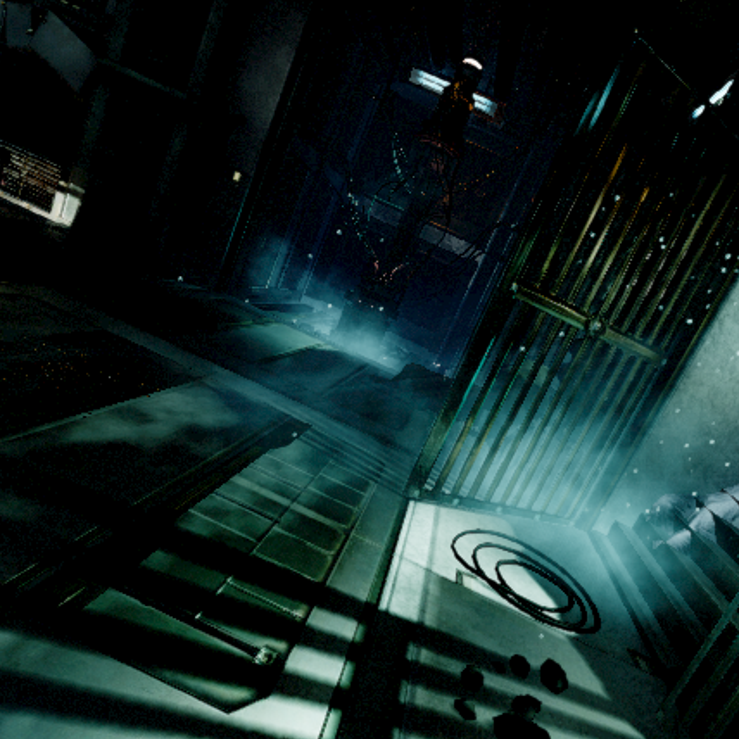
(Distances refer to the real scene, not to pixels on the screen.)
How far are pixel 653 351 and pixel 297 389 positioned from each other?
294 cm

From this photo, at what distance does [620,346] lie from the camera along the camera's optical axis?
3.83 m

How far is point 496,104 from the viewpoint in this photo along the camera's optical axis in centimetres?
1012

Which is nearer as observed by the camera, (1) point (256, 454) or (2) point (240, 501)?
(2) point (240, 501)

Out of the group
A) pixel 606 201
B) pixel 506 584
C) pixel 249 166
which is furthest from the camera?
pixel 249 166

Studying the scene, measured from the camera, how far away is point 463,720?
1835mm

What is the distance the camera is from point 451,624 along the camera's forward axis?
93.7 inches

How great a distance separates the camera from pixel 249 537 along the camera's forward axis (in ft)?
7.93

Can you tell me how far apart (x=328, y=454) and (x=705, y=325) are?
2988 millimetres

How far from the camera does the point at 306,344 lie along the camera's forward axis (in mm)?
7169

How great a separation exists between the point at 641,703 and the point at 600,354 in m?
2.68

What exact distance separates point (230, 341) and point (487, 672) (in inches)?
169

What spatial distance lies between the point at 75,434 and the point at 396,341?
30.6 ft

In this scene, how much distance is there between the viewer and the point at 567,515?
4245 millimetres

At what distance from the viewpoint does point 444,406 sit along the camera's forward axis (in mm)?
3473

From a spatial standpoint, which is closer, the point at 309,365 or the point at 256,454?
the point at 256,454

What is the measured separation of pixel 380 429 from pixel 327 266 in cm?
731

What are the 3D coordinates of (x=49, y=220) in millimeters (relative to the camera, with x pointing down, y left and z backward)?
(-2186, 4757, -8644)

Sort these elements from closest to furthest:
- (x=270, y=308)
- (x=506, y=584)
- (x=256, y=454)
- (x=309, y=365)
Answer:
1. (x=506, y=584)
2. (x=256, y=454)
3. (x=309, y=365)
4. (x=270, y=308)

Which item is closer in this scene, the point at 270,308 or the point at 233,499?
the point at 233,499

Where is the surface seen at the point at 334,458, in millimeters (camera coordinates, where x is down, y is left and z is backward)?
(618, 239, -3753)

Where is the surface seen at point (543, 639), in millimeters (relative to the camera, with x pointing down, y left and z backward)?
(1316, -843, -2555)

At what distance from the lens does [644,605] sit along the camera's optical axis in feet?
10.9
